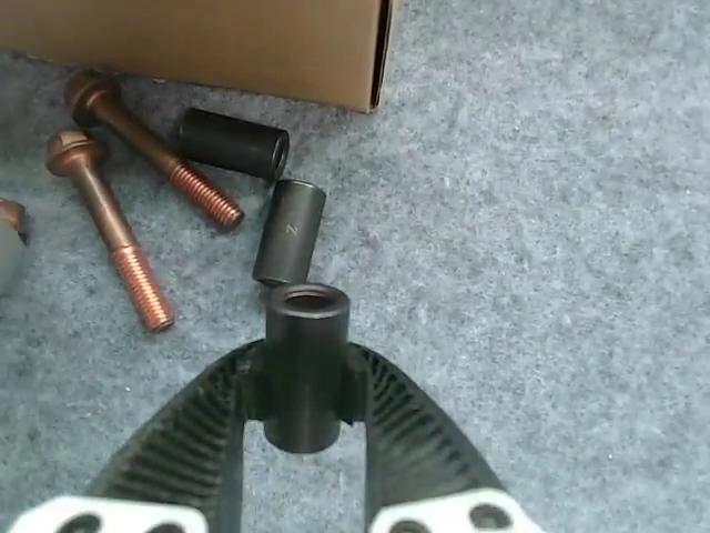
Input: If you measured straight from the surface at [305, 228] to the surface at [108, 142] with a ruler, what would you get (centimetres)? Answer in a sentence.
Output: A straight line from the surface at [305, 228] to the surface at [108, 142] would be 8.4 cm long.
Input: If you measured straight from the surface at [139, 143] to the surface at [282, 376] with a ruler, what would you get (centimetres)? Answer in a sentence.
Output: A straight line from the surface at [139, 143] to the surface at [282, 376] would be 11.0 cm long.
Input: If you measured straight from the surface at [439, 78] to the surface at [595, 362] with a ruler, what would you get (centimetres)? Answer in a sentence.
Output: A straight line from the surface at [439, 78] to the surface at [595, 362] would be 11.7 cm long.
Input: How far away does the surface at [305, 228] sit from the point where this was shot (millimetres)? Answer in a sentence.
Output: The camera is separated from the surface at [305, 228] by 165 mm.
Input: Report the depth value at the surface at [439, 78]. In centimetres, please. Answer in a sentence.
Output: From the viewpoint of this photo, the surface at [439, 78] is 19.1 cm away.
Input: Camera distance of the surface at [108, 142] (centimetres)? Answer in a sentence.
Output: Relative to the camera, the surface at [108, 142] sits at a depth of 18.4 cm.
